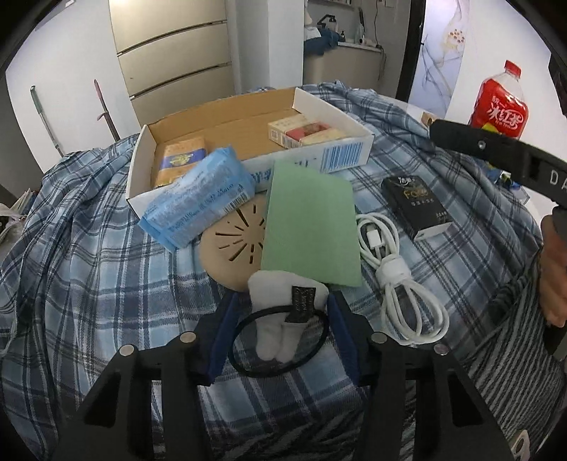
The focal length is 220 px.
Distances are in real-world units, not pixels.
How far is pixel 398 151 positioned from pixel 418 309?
0.704 feet

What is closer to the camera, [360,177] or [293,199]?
[293,199]

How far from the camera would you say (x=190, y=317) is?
13.0 cm

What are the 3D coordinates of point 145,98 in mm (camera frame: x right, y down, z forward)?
(-637, -647, 695)

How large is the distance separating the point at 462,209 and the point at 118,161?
0.453 m

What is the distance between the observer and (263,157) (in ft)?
0.533

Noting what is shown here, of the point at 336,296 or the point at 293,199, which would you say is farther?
the point at 293,199

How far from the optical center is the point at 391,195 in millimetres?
176

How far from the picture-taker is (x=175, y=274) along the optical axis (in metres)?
0.147

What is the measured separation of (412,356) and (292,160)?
166 millimetres

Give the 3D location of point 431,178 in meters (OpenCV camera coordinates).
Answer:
(0.178, -0.073, 0.210)

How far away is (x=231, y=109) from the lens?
276mm

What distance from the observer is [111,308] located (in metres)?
0.128

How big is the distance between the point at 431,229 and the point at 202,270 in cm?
18.5

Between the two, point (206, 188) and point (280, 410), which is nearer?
point (280, 410)

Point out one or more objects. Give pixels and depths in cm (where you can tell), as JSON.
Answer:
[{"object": "black elastic ring", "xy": [247, 367]}, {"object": "cardboard box", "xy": [140, 170], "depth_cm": 18.1}, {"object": "tan slotted disc", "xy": [230, 244], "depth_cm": 14.6}, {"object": "blue tissue pack", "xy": [198, 202], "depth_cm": 13.4}, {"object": "coiled white cable", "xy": [396, 283]}]

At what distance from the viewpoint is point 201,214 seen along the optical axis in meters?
0.141

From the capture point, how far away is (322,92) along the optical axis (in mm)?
316
